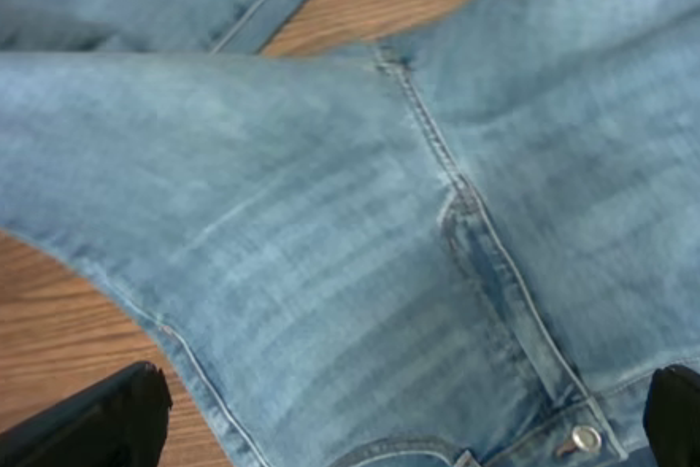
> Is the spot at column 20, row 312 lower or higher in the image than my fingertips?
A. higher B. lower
A
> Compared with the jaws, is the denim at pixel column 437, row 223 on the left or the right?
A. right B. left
A
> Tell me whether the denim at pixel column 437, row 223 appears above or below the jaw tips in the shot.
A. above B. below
A
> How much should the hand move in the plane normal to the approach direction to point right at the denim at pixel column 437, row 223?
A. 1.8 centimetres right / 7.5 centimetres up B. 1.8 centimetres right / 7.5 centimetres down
B
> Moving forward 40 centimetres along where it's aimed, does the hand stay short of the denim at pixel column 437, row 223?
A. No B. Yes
A
